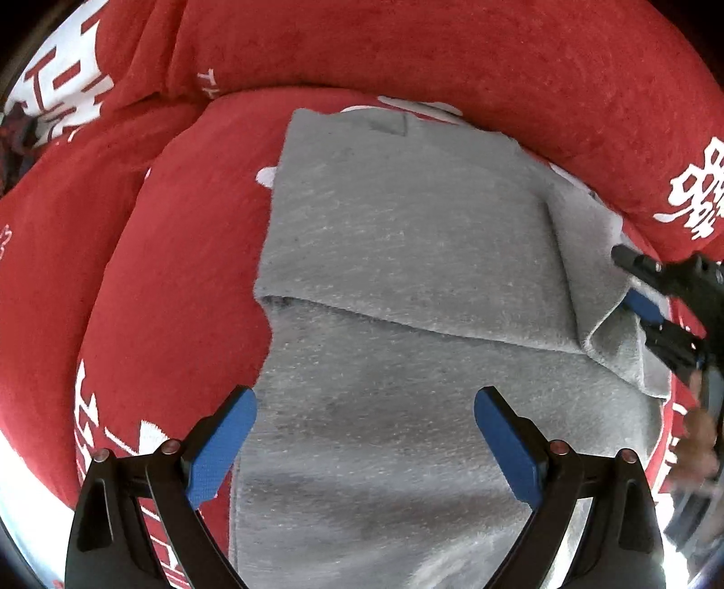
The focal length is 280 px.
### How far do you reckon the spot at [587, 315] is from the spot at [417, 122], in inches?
7.8

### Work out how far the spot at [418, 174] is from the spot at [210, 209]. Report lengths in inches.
5.7

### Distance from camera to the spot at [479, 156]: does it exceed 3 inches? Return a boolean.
true

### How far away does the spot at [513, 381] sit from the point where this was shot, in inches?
5.9

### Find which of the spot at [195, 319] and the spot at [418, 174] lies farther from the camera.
spot at [418, 174]

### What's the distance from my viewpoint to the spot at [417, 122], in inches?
7.5

